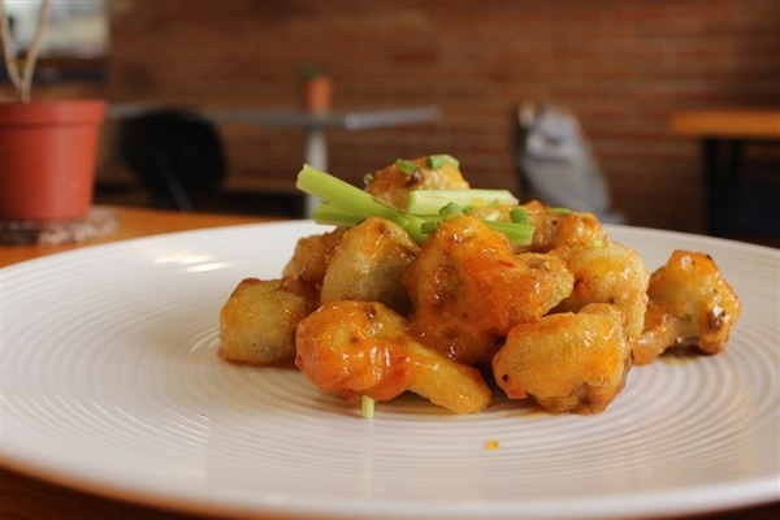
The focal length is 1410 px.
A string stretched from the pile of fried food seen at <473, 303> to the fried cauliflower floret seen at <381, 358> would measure 1.3 inches.
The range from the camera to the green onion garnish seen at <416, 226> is 18.1 inches.
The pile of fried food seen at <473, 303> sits 16.3 inches from the camera.
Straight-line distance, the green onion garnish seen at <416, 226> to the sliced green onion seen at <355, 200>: 0.9 inches.
